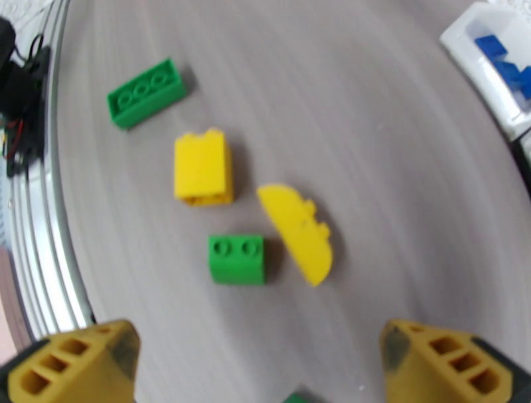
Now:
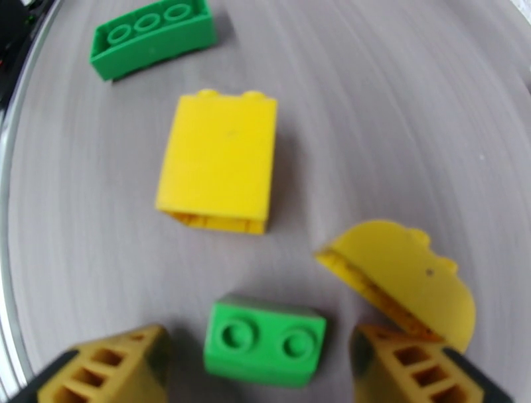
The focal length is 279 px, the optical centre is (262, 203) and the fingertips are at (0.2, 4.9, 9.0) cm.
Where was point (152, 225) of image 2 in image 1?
[173, 210]
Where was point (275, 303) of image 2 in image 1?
[243, 236]
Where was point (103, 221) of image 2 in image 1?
[144, 214]
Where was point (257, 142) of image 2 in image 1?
[216, 157]
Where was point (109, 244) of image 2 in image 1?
[149, 226]
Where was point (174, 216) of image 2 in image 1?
[184, 200]
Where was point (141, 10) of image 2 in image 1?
[135, 80]
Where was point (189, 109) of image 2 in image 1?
[181, 148]
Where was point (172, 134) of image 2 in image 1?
[175, 161]
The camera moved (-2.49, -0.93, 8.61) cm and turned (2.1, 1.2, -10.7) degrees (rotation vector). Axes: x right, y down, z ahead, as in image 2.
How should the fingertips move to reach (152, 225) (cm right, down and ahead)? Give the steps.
Match in image 1: (173, 210)
Lens distortion: too large to triangulate
Estimated depth ≈ 10.4 cm
Right of the camera ≈ -4.4 cm
Down from the camera ≈ 0.9 cm
From the fingertips = (right, down, depth) - fingertips = (-4.4, 0.9, 10.4) - (0.2, 4.9, 9.0) = (-4.6, -4.0, 1.4) cm
Between the fingers? no
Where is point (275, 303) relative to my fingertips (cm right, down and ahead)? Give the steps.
Match in image 1: (243, 236)
Lens distortion: too large to triangulate
Estimated depth ≈ 9.1 cm
Right of the camera ≈ 0.4 cm
Down from the camera ≈ 3.4 cm
From the fingertips = (right, down, depth) - fingertips = (0.4, 3.4, 9.1) - (0.2, 4.9, 9.0) = (0.2, -1.5, 0.1) cm
Between the fingers? maybe
